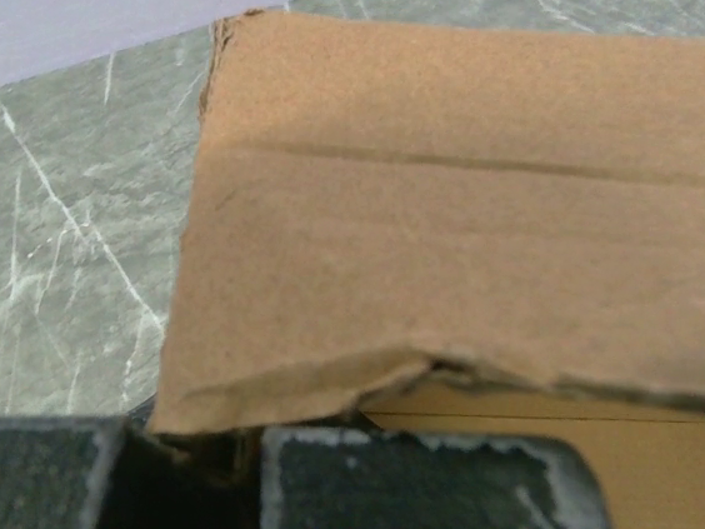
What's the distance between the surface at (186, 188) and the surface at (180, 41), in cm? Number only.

16.7

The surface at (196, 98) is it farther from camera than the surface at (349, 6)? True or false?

False.

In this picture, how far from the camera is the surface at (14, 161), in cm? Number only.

32.1

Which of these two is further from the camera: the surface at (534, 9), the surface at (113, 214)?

surface at (534, 9)

